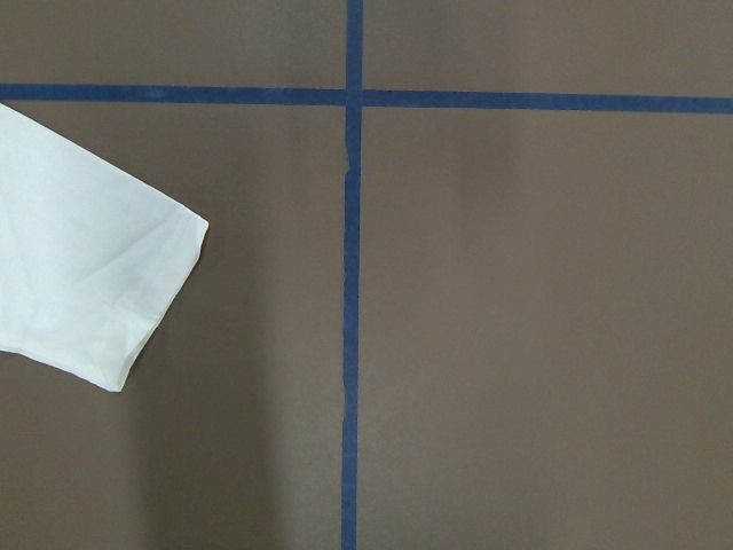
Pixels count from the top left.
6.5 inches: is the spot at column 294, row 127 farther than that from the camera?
yes
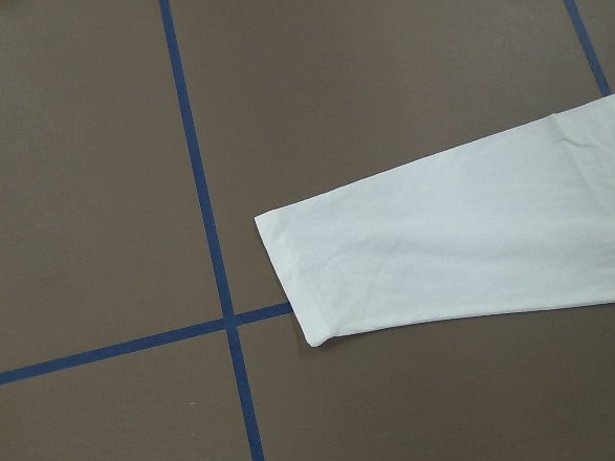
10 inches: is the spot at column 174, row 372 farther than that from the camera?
yes
